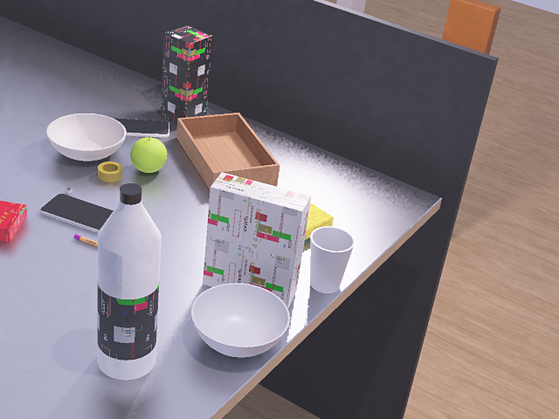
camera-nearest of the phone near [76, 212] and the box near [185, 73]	The phone.
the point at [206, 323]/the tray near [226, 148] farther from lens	The tray near [226, 148].
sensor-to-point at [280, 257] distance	1.5 meters.
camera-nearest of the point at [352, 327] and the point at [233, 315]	The point at [233, 315].
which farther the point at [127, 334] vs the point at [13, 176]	The point at [13, 176].
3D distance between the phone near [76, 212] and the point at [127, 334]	0.5 meters.
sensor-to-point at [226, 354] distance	1.4 meters.
